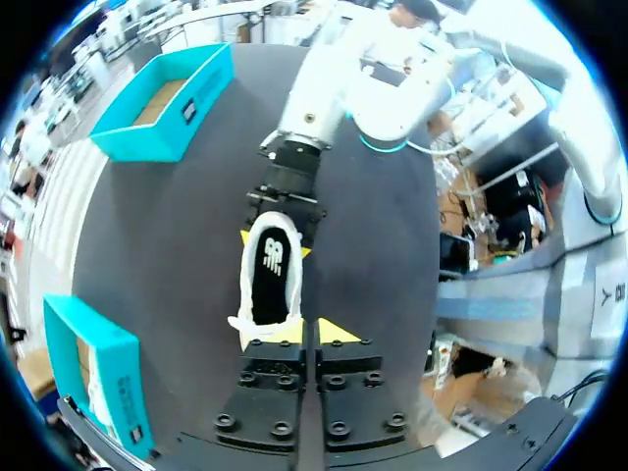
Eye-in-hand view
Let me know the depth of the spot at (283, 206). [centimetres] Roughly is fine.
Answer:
About 33 cm.
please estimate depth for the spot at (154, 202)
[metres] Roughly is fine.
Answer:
Looks like 0.37 m.
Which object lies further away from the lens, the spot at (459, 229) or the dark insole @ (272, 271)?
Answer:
It would be the spot at (459, 229).
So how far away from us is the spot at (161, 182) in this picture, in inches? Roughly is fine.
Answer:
About 15 in from the camera.
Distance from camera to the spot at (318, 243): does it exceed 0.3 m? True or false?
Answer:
True
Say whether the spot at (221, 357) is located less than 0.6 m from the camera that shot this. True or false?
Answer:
True
